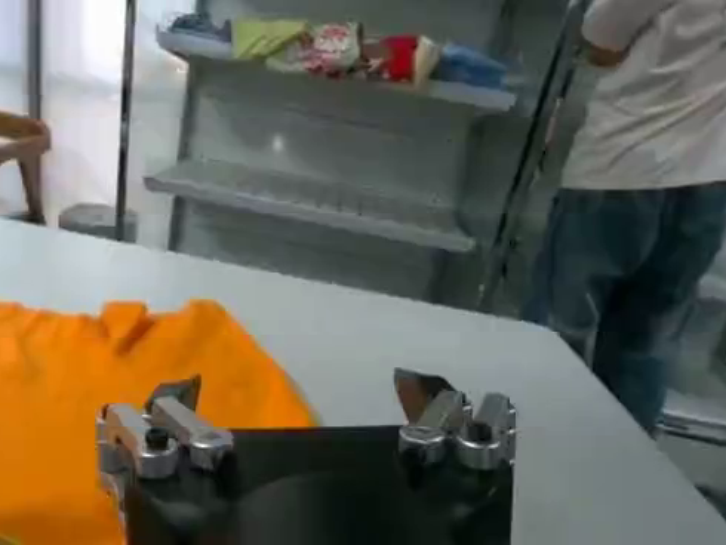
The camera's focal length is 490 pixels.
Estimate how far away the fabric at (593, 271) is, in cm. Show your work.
True span ≈ 33.0 cm
Edges: (541, 253), (689, 306)
Span in pixels = √((689 - 541)² + (306 - 253)²) = 157 px
Distance = focal length × true span / span in pixels = 490 × 33.0 / 157 = 103.0 cm
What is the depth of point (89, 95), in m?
1.876
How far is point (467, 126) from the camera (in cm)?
150.4
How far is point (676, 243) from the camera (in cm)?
100.9
